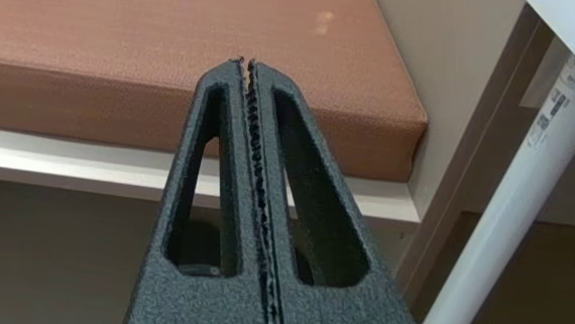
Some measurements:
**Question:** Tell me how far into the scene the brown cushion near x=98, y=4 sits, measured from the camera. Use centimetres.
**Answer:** 72.6 cm

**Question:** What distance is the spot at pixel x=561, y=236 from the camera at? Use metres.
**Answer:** 1.368 m

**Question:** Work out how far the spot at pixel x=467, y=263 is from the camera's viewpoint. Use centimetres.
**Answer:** 67.2 cm

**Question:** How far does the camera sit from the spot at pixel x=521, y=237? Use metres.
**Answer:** 0.635 m

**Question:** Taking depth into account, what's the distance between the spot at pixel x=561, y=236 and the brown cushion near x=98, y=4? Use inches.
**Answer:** 40.5 in

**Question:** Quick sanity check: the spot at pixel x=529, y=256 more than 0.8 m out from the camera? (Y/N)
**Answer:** Y

